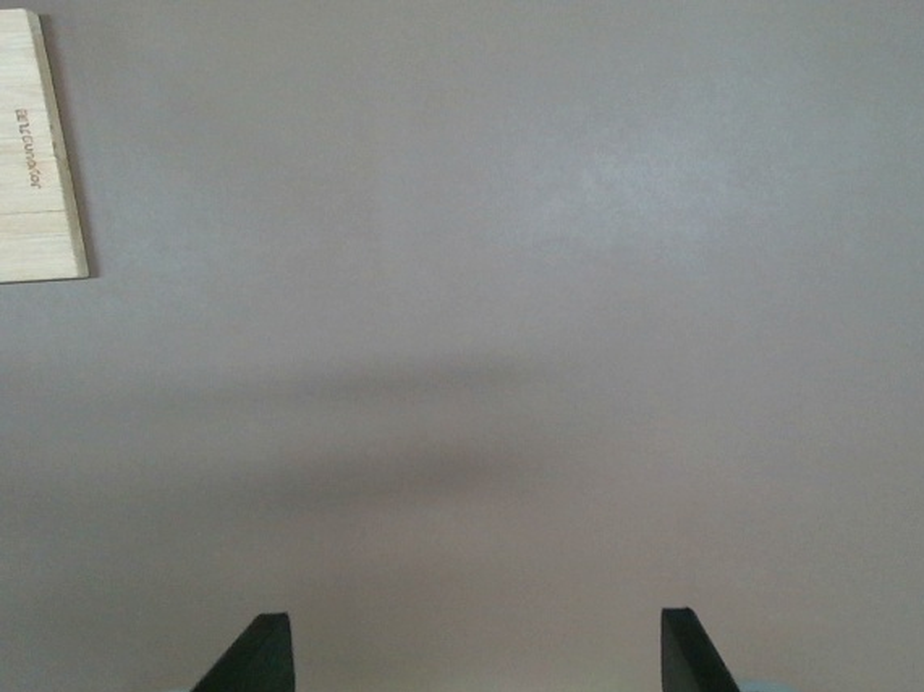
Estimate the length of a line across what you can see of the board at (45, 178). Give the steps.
Actual size ≈ 21.1 cm
Endpoints: (45, 49), (45, 280)
Apparent size = 280 - 49 = 231 px
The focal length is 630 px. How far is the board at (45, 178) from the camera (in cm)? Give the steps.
Distance from the camera = focal length · actual size / apparent size = 630 · 21.1 / 231 = 57.5 cm
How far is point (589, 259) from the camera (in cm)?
60.6
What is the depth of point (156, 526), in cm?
67.3
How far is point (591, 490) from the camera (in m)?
0.65
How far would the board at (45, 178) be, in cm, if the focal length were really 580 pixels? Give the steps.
Distance from the camera = focal length · actual size / apparent size = 580 · 21.1 / 231 = 53.0 cm
